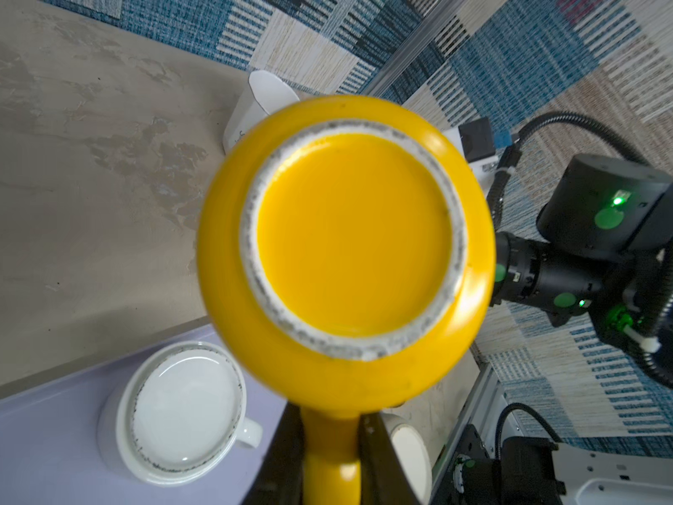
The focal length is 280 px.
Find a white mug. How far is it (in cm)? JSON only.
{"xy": [172, 423], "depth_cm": 18.2}
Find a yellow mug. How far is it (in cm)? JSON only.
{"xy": [348, 190], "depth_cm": 5.9}
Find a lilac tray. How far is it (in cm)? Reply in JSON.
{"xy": [23, 447], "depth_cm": 18.9}
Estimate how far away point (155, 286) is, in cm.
28.4
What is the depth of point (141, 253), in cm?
28.8
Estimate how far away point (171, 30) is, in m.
0.448
